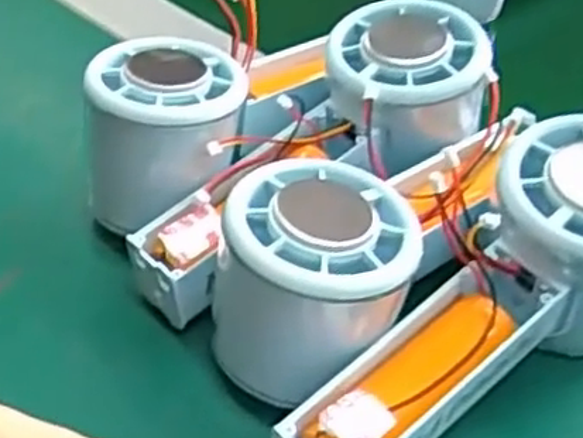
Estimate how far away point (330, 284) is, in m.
0.251
